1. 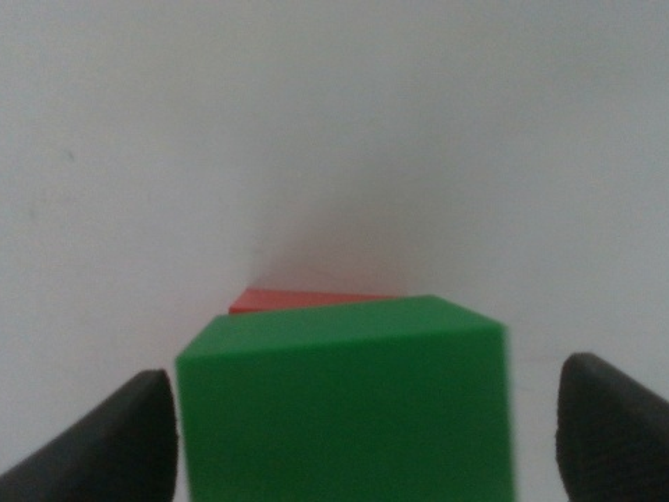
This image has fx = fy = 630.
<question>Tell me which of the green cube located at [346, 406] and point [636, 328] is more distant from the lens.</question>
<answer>Point [636, 328], it's more distant.</answer>
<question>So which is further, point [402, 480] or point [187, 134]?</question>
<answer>Point [187, 134] is further away.</answer>
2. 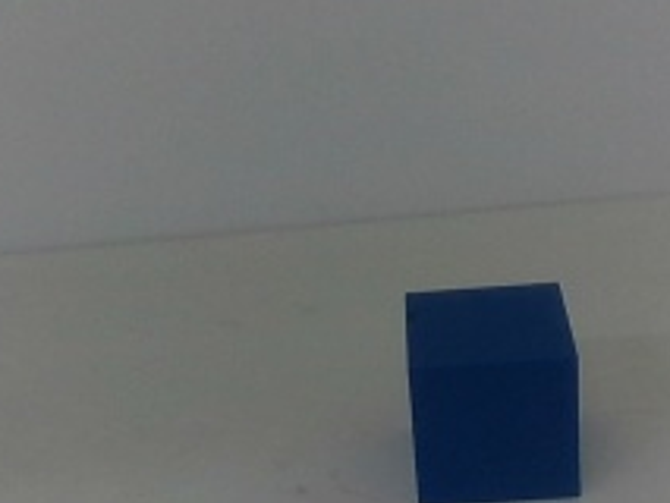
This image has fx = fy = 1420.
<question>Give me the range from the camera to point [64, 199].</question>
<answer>The camera is 66.7 cm from point [64, 199].</answer>
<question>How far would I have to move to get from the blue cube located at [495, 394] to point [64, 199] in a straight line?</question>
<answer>I get 30.3 cm.</answer>
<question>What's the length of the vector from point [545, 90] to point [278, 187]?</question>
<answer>13.1 cm</answer>
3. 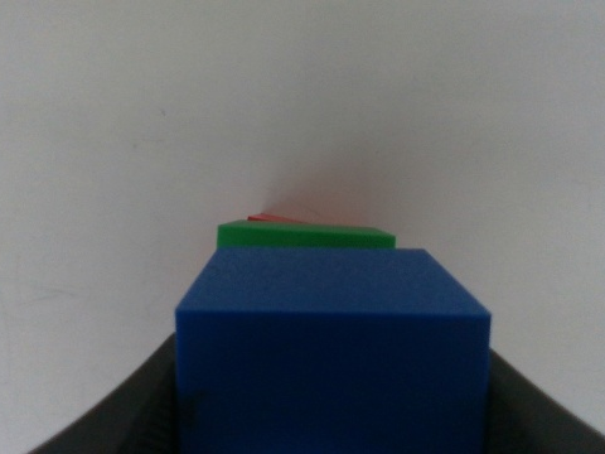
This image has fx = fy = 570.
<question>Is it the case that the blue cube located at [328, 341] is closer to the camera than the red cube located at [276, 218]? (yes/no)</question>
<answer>Yes</answer>
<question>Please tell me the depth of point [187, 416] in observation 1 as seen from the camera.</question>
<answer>Estimated at 10.4 cm.</answer>
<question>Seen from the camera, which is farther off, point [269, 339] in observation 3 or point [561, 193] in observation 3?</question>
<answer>Point [561, 193] in observation 3 is the more distant one.</answer>
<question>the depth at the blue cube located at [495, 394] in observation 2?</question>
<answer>Roughly 42.9 cm.</answer>
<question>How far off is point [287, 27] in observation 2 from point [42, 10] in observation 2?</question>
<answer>Roughly 10.7 cm in a straight line.</answer>
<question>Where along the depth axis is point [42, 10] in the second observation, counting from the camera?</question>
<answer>Its depth is about 63.1 cm.</answer>
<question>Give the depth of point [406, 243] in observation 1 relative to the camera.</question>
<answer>It's about 20.3 cm away.</answer>
